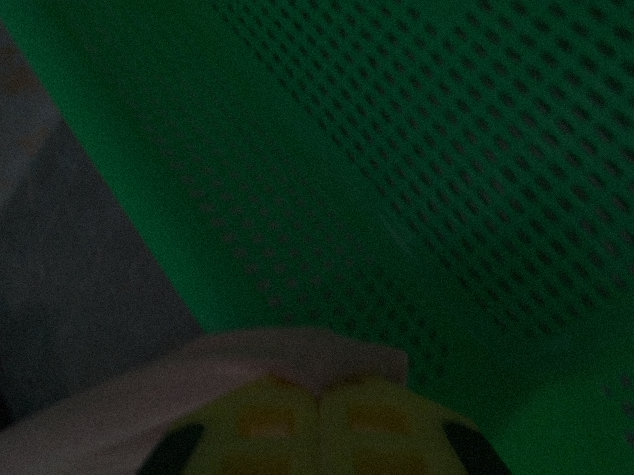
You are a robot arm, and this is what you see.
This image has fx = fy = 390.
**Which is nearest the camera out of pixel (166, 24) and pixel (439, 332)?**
Pixel (439, 332).

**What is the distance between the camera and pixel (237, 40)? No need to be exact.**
22 cm.

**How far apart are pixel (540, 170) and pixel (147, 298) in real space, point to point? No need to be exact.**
27 cm.

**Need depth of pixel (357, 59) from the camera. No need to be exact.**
19 cm.

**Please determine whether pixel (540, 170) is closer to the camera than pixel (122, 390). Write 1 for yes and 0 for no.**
0

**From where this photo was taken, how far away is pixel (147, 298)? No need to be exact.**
29 cm.

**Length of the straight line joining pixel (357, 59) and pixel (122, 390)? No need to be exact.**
17 cm.

